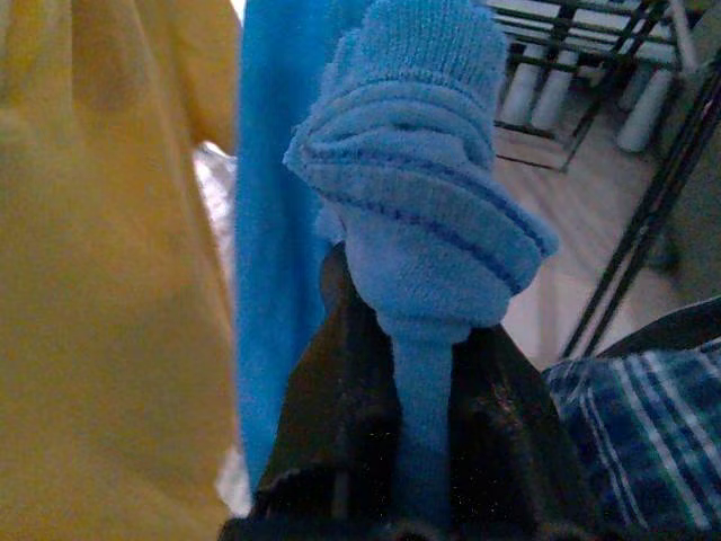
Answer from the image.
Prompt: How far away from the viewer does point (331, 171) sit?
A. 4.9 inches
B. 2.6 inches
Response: B

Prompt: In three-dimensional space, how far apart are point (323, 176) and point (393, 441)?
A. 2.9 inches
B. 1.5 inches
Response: B

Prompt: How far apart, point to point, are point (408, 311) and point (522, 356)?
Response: 0.7 inches.

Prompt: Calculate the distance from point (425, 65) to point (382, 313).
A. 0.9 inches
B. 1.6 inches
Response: B

